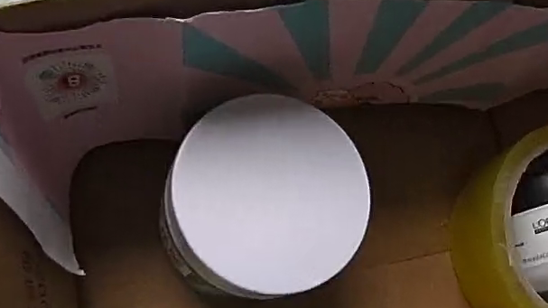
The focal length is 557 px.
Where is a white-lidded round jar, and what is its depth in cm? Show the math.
Pixel: (270, 207)
Edges: (165, 184), (370, 210)
Size in the image = √((370 - 165)² + (210 - 184)²) = 207 px
Physical size ≈ 6.7 cm
Depth = focal length · physical size / size in the image = 557 · 6.7 / 207 = 18.0 cm
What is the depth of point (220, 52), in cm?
18.1
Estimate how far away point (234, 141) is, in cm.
18.0
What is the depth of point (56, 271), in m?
0.194
